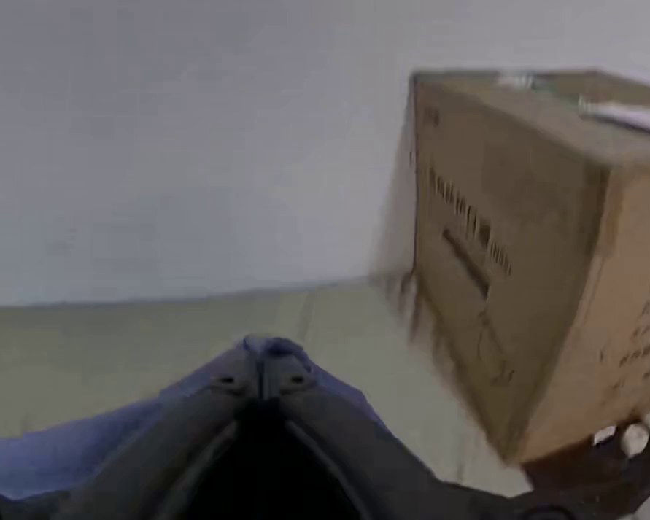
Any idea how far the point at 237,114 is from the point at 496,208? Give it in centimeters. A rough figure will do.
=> 58 cm
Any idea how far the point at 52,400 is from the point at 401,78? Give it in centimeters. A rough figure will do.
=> 105 cm
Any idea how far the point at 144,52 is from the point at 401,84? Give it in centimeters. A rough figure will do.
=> 58 cm
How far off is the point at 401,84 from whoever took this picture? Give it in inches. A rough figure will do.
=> 34 in
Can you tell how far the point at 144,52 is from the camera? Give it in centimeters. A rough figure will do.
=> 73 cm
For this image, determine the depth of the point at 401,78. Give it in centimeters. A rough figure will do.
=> 87 cm
